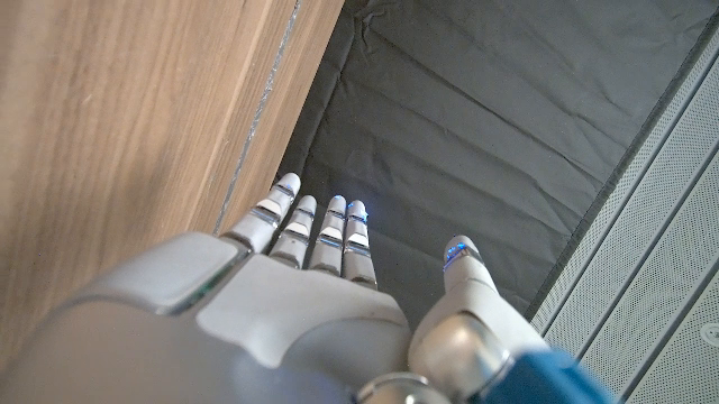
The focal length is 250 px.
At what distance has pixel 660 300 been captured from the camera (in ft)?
3.407

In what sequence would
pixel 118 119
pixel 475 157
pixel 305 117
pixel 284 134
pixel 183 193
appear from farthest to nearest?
pixel 475 157 → pixel 305 117 → pixel 284 134 → pixel 183 193 → pixel 118 119

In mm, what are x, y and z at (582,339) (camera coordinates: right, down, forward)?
(1076, 584, 1236)

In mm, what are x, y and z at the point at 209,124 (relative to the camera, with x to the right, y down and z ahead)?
(-145, -76, 237)

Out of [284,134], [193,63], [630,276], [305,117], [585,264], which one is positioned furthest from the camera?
[585,264]

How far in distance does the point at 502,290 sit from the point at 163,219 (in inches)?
31.12

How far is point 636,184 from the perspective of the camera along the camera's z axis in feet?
4.247

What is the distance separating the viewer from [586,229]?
707 mm

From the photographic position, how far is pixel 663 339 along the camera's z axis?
0.987 metres

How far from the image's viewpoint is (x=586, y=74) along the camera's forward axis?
62.3cm

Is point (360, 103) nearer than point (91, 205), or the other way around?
point (91, 205)

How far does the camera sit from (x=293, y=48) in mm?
368

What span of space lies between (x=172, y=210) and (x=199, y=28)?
5.88 inches

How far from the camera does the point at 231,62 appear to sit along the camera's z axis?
231 millimetres

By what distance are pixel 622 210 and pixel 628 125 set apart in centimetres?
93.9

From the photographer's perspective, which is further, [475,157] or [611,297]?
[611,297]

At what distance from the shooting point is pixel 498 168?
651mm

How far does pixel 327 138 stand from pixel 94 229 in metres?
0.483

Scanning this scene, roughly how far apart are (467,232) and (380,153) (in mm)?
310

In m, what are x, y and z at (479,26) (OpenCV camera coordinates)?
(0.267, -0.396, 0.582)

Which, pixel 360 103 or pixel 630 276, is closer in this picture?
pixel 360 103

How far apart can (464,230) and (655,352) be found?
1041 mm

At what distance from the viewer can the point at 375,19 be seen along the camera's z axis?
1.846 feet
